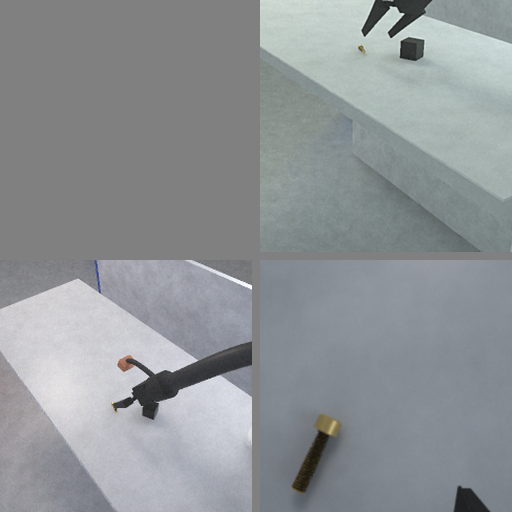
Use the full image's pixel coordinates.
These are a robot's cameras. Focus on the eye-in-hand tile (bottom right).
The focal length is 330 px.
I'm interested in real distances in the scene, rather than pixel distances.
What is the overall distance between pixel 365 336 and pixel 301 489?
86 mm

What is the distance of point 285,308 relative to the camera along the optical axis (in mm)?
187

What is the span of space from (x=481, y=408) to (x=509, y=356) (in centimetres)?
3.1

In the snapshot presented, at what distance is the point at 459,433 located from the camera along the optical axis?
0.161m

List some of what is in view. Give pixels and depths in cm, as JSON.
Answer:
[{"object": "bolt", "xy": [315, 452], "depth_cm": 15.6}]

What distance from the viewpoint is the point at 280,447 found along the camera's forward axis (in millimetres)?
166

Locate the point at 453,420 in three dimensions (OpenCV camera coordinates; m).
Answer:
(0.032, 0.017, 0.163)

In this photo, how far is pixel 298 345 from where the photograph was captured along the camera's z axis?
0.180 metres

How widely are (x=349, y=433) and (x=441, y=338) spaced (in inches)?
2.71

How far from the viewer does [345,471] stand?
0.527ft

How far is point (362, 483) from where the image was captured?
159 millimetres

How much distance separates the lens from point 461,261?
0.184 m

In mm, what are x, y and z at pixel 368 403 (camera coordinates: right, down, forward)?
(-9, 9, 168)

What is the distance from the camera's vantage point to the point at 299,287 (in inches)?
7.45
